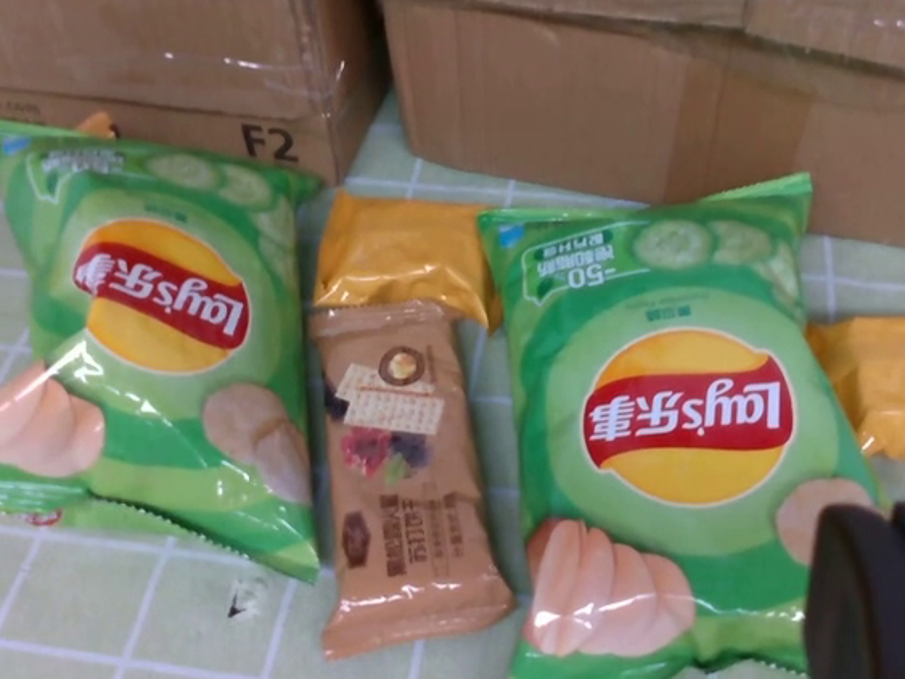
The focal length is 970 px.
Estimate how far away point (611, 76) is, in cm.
40.2
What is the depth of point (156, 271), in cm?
34.8
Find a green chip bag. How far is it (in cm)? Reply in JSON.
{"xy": [688, 446], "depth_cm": 31.0}
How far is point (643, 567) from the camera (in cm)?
29.3
